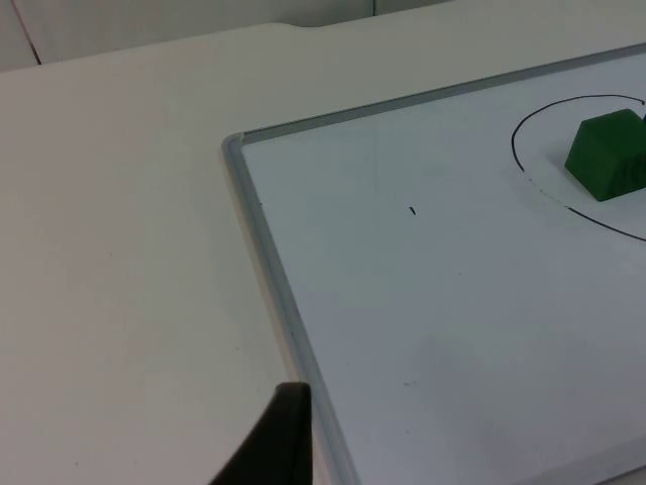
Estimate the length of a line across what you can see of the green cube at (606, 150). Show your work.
Real size ~ 6.7 cm
Edges: (598, 117), (619, 195)
Size in pixels = sqrt((619 - 598)**2 + (195 - 117)**2) = 81 px
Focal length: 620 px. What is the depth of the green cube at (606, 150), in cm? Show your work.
Distance from the camera = focal length * real size / size in pixels = 620 * 6.7 / 81 = 51.3 cm
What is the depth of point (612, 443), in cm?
38.5
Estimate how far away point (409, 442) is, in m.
0.387
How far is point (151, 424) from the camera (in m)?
0.402
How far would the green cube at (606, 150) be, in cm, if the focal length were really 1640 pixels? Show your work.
Distance from the camera = focal length * real size / size in pixels = 1640 * 6.7 / 81 = 135.7 cm
